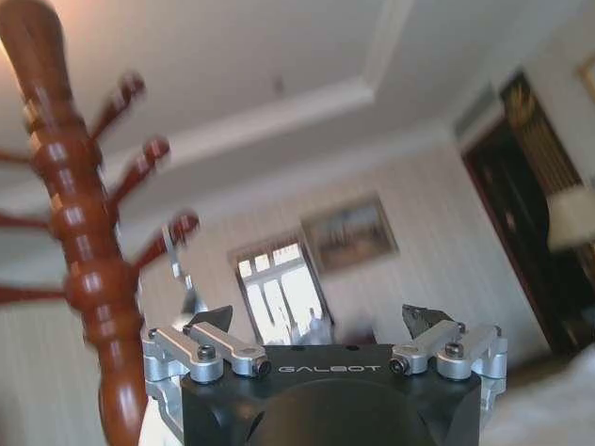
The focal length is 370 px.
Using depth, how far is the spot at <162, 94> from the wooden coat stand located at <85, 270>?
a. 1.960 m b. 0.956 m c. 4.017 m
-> a. 1.960 m
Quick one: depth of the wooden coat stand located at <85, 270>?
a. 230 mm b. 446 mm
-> b. 446 mm
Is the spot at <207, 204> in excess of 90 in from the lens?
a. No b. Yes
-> b. Yes
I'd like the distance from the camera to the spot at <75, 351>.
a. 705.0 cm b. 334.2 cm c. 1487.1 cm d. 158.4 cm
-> b. 334.2 cm
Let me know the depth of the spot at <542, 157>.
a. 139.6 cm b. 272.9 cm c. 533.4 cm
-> b. 272.9 cm
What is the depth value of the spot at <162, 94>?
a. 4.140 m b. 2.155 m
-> b. 2.155 m
